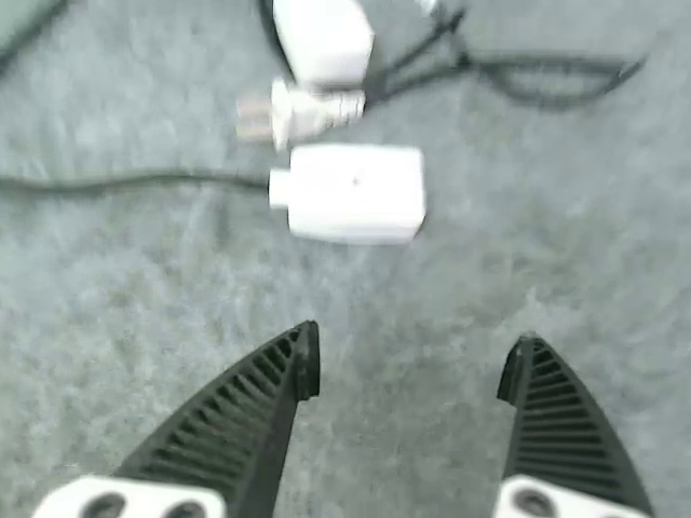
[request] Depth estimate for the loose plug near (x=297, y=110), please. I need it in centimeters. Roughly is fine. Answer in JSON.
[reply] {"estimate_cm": 21}
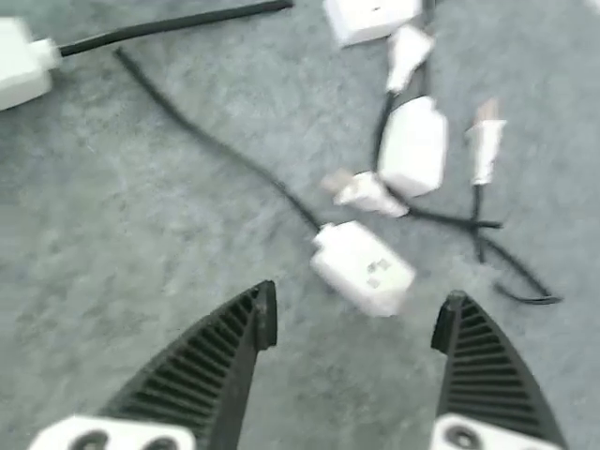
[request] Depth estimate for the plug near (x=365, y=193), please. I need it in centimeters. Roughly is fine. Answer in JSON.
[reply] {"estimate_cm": 23}
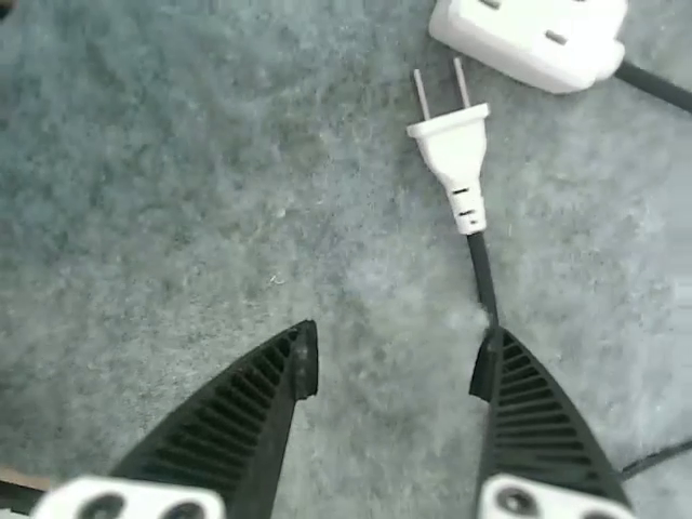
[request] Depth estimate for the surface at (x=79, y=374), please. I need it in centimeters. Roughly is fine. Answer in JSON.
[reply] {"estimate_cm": 16}
